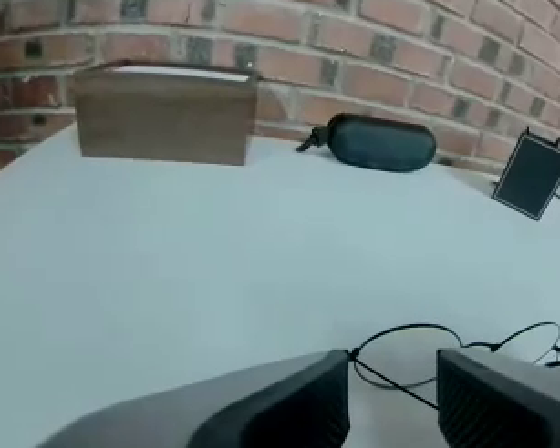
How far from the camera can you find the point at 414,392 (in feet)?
0.414

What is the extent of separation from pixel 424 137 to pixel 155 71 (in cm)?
37.6

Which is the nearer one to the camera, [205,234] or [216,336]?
[216,336]

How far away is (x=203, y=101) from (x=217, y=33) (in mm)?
147

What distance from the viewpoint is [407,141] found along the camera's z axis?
33.9cm

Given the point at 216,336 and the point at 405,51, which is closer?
the point at 216,336

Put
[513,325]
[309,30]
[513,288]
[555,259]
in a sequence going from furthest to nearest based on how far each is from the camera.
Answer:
[309,30]
[555,259]
[513,288]
[513,325]

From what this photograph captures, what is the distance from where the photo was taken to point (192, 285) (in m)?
0.191

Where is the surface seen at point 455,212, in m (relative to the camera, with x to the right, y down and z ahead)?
(0.211, -0.015, 0.291)

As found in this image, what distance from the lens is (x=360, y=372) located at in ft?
0.458

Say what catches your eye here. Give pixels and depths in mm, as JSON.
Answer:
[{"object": "lenses", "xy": [405, 352], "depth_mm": 147}]

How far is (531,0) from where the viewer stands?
259mm

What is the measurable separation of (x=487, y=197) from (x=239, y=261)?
375 mm

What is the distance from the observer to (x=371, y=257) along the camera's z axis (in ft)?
0.718

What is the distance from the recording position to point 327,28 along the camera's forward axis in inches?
13.51

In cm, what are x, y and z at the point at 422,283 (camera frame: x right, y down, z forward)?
(10.8, 4.9, 19.4)

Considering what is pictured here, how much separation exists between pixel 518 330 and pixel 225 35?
47.9 cm

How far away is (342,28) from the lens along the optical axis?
341 mm
